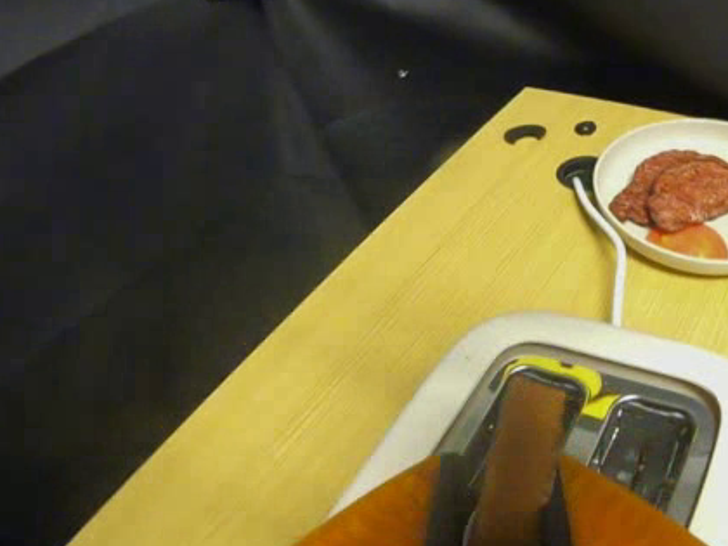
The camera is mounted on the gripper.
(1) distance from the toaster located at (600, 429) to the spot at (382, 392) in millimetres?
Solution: 235 millimeters
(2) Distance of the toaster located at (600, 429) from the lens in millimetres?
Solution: 157 millimeters
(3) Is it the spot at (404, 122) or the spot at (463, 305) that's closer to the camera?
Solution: the spot at (463, 305)
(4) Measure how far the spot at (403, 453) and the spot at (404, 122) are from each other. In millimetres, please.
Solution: 696 millimeters
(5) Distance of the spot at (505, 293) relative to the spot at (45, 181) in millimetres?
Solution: 539 millimeters
